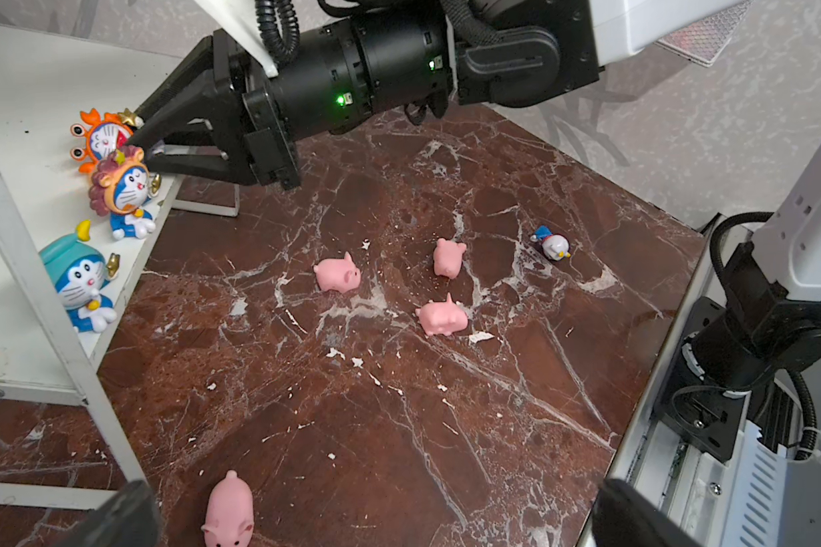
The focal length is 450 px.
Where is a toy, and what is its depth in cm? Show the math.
Pixel: (229, 513)
Opposite edges: (206, 512), (253, 523)
Apparent span = √((253 − 206)² + (523 − 512)²) = 48 px
Physical span ≈ 3.2 cm
Distance = focal length × physical span ÷ apparent span = 450 × 3.2 ÷ 48 = 30.0 cm
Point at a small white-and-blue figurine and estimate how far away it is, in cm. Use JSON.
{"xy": [554, 246], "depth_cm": 55.3}
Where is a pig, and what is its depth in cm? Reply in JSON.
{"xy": [443, 318], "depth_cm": 44.7}
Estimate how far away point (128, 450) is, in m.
0.262
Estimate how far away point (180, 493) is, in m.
0.326
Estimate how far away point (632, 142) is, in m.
0.738
